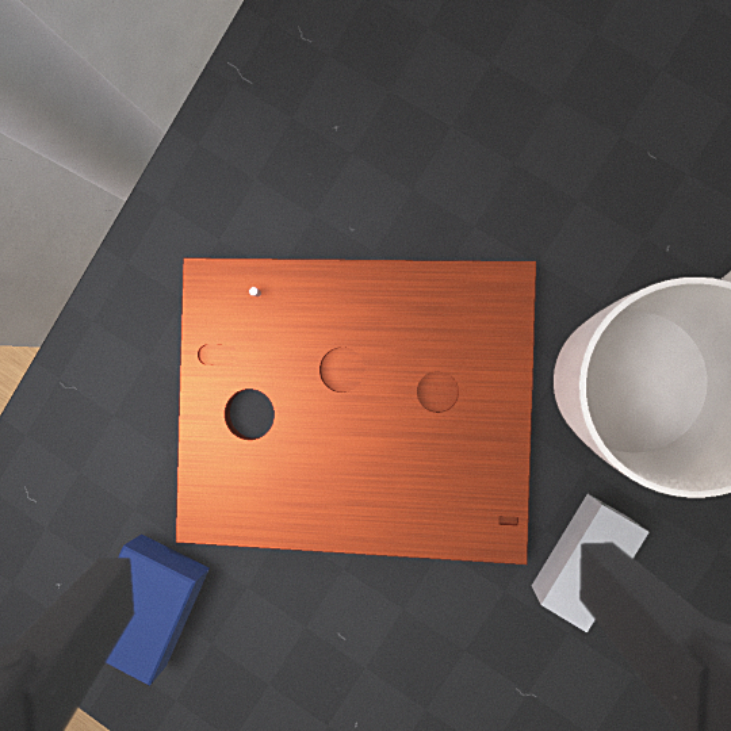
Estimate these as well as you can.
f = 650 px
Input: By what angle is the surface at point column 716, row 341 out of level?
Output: 85 deg.
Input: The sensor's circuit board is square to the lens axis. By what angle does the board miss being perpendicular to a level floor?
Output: 85 deg.
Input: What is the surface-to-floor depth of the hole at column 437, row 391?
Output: 0.6 cm.
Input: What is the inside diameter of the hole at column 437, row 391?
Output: 2.3 cm.
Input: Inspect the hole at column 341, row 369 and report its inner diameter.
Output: 2.6 cm.
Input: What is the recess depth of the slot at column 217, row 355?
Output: 0.4 cm.
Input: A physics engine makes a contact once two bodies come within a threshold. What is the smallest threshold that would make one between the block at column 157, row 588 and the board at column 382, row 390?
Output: 0.9 cm.
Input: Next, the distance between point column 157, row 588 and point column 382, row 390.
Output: 16.9 cm.
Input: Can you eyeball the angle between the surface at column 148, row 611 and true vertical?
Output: 90 deg.
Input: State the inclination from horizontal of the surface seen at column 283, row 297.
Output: 0 deg.
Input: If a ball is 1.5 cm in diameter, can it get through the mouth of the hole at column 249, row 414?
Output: Yes.
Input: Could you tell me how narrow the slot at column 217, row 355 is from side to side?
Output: 1.2 cm.
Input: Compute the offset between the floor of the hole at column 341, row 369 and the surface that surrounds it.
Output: 0.6 cm.
